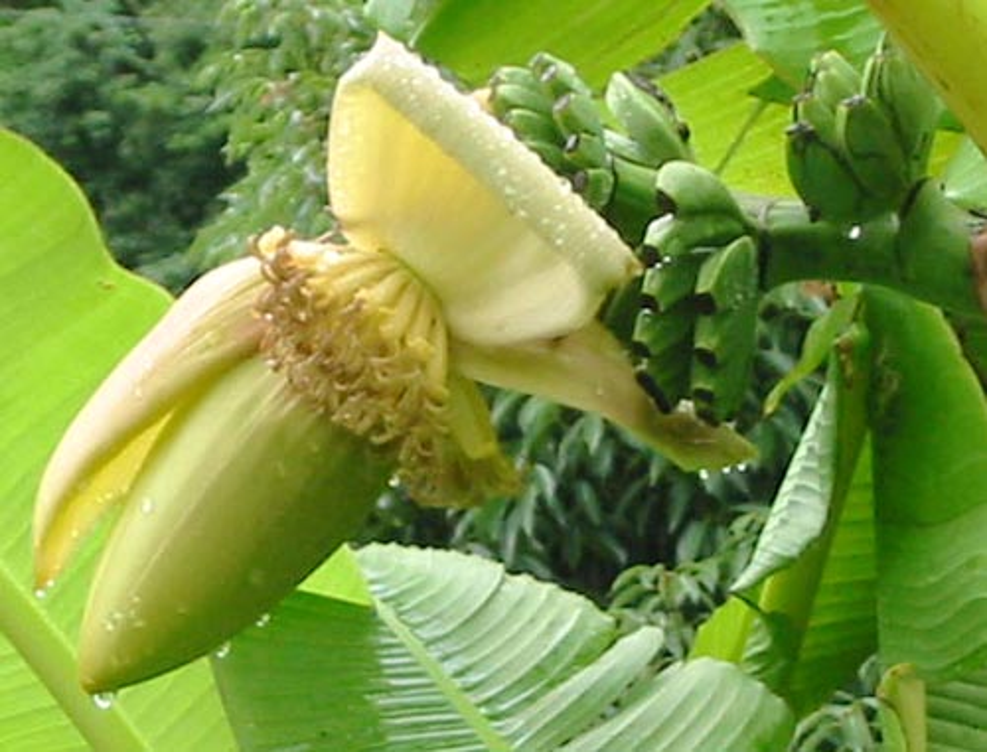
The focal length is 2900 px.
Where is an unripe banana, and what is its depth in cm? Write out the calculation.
Pixel: (725, 330)
Endpoints: (713, 423), (737, 239)
Apparent size = √((737 − 713)² + (423 − 239)²) = 186 px
Actual size ≈ 7.2 cm
Depth = focal length × actual size / apparent size = 2900 × 7.2 / 186 = 112.3 cm
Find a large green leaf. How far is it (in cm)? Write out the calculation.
Pixel: (476, 674)
Endpoints: (216, 662), (784, 705)
Apparent size = √((784 − 216)² + (705 − 662)²) = 570 px
Actual size ≈ 29.6 cm
Depth = focal length × actual size / apparent size = 2900 × 29.6 / 570 = 150.6 cm
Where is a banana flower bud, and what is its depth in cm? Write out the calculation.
Pixel: (344, 376)
Endpoints: (83, 624), (563, 186)
Apparent size = √((563 − 83)² + (624 − 186)²) = 650 px
Actual size ≈ 24.8 cm
Depth = focal length × actual size / apparent size = 2900 × 24.8 / 650 = 110.6 cm
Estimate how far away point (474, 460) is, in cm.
114.7
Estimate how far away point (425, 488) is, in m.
1.147
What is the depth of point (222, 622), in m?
1.092
